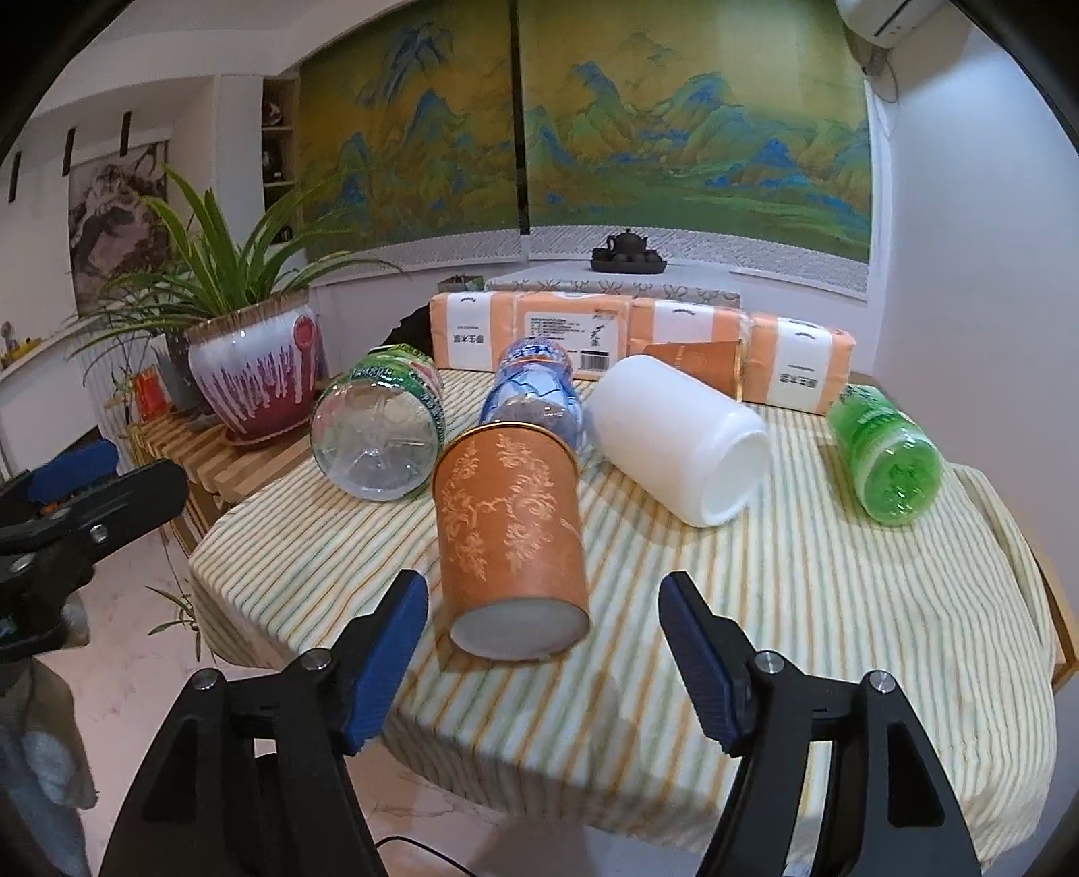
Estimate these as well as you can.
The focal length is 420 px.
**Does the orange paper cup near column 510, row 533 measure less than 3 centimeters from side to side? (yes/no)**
No

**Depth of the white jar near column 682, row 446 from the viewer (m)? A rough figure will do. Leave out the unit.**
0.20

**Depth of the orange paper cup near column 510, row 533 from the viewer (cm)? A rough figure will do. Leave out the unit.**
14

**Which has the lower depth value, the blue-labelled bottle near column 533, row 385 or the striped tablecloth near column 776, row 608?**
striped tablecloth

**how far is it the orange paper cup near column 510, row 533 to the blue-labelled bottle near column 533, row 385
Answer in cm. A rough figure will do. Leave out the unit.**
12

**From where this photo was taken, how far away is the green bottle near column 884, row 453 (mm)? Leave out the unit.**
190

